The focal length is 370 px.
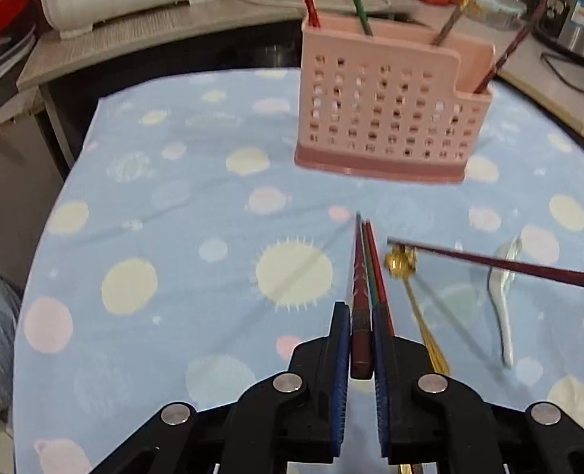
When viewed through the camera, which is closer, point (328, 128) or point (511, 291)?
point (511, 291)

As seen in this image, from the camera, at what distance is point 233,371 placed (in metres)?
0.239

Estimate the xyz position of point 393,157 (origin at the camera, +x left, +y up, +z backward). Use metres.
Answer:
(-0.100, 0.079, -0.347)

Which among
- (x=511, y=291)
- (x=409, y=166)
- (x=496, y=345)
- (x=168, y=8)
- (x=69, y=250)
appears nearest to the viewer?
(x=496, y=345)

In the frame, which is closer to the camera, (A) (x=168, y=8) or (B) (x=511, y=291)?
(B) (x=511, y=291)

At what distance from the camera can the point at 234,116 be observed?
435 mm

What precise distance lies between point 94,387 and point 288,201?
0.767 ft

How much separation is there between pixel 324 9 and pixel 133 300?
1.930ft

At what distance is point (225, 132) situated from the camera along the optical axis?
41.3 centimetres

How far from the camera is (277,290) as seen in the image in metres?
0.281

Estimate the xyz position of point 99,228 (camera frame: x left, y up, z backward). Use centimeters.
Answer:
(18.8, 0.6, -32.0)

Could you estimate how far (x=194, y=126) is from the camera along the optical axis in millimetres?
423

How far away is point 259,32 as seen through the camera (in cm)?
66.0

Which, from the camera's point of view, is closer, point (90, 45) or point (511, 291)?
point (511, 291)

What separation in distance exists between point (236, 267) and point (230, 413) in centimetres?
22.2

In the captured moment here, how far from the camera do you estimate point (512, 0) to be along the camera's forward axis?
687 mm

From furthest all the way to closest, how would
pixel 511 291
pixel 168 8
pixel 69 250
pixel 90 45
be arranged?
pixel 168 8 > pixel 90 45 > pixel 69 250 > pixel 511 291

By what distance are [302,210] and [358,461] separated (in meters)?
0.218

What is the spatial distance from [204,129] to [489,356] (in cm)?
37.9

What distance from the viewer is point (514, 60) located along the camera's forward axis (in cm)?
55.1

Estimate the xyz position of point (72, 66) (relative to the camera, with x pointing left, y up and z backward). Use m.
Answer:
(0.366, 0.257, -0.465)

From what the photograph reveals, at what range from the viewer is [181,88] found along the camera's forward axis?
489mm

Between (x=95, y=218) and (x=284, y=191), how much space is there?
0.633 ft
